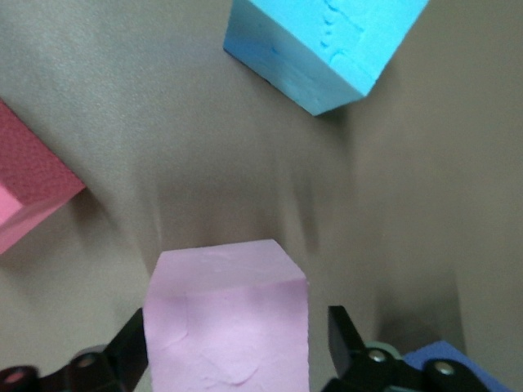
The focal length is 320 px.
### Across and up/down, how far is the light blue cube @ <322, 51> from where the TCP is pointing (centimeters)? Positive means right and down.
(+3.2, -11.8)

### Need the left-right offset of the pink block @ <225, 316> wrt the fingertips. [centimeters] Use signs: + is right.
-0.4

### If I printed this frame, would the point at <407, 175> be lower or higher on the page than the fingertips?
higher

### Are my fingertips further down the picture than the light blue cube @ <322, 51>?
yes

